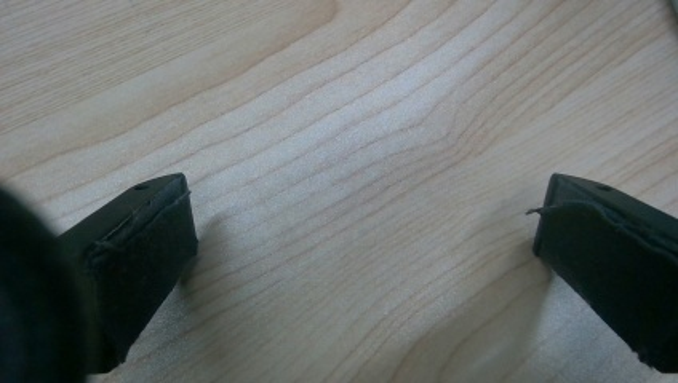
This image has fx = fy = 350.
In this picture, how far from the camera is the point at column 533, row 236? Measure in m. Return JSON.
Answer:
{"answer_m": 0.099}
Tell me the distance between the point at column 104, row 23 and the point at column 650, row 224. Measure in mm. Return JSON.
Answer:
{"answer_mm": 172}
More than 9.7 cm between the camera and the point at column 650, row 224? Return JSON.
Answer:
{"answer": false}
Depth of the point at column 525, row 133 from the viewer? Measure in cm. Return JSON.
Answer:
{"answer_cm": 11.3}
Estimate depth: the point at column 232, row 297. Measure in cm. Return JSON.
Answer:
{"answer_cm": 9.1}
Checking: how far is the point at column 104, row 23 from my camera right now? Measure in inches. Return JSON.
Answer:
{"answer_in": 5.1}
